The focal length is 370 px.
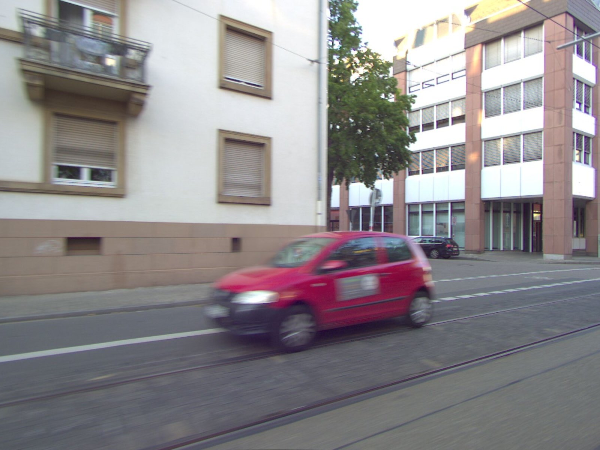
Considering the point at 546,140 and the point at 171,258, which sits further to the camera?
the point at 546,140

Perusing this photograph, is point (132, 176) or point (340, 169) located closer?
point (132, 176)

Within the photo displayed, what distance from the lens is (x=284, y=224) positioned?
38.9ft

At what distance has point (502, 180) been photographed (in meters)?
26.0

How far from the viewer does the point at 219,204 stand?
1062cm

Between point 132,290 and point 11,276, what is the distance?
101 inches

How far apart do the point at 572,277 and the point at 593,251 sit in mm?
16749

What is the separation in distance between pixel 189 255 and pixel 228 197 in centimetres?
196

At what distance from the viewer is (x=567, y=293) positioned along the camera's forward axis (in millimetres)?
9367

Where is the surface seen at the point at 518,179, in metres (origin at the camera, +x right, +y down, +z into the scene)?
(14.44, -2.88, 25.25)

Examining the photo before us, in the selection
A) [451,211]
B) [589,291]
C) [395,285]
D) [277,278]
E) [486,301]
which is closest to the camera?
[277,278]

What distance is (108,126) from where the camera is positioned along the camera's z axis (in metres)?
9.18

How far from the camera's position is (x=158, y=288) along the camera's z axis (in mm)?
9019

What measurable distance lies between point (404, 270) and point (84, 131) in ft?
26.4

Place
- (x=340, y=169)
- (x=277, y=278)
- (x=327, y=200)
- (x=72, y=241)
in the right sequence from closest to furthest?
1. (x=277, y=278)
2. (x=72, y=241)
3. (x=340, y=169)
4. (x=327, y=200)

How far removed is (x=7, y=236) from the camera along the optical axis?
7845 millimetres

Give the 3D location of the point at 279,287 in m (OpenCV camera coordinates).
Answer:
(-0.29, 0.81, 4.99)

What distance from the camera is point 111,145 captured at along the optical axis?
30.1 feet

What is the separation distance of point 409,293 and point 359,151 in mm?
16987

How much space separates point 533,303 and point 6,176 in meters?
11.7

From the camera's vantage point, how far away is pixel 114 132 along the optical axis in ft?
30.2

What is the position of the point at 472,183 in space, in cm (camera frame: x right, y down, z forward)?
(1235, -284, 2728)
